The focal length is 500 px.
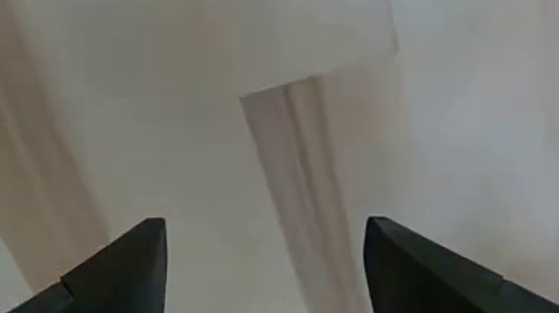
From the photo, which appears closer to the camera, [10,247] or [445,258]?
[445,258]

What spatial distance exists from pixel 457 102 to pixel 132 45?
88 mm

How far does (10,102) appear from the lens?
0.442 feet

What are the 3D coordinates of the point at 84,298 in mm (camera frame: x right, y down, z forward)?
(-27, 20, 67)

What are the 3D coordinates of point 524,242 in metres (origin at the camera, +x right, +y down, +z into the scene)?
(0.071, 0.025, 0.158)

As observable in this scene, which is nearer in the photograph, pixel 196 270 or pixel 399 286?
pixel 399 286

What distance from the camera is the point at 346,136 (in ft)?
0.468

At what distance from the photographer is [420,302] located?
0.084m

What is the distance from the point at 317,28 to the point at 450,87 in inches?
1.51

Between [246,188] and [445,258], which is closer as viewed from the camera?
[445,258]

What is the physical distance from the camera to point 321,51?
0.435ft

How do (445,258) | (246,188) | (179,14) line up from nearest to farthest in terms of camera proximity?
(445,258), (179,14), (246,188)

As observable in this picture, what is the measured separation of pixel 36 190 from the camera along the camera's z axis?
0.480 feet

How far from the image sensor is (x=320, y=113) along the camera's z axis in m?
0.139

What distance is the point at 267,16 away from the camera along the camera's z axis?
0.421 feet

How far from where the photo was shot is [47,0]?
124 millimetres

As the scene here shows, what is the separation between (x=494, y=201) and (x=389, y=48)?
0.056m

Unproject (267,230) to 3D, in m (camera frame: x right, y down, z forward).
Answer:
(-0.004, 0.023, 0.154)

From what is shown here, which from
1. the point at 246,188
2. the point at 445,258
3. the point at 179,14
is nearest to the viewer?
the point at 445,258

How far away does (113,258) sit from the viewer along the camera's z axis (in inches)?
3.19

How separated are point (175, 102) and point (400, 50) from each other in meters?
0.061

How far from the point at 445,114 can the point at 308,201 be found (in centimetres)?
4.4

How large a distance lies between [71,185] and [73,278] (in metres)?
0.081
